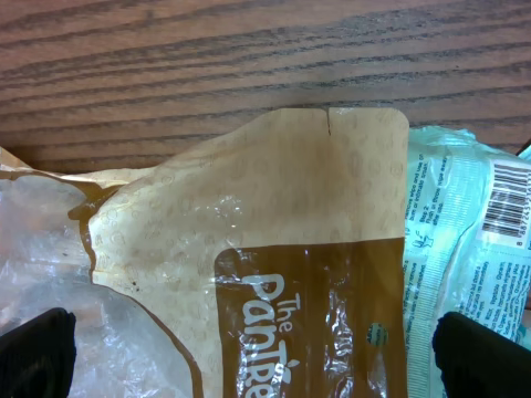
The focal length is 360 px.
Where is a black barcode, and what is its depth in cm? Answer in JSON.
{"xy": [509, 199], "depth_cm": 12.0}
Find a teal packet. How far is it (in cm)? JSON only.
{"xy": [482, 194], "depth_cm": 12.1}
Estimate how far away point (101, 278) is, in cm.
12.8
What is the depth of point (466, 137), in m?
0.134
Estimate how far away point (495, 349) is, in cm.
7.2
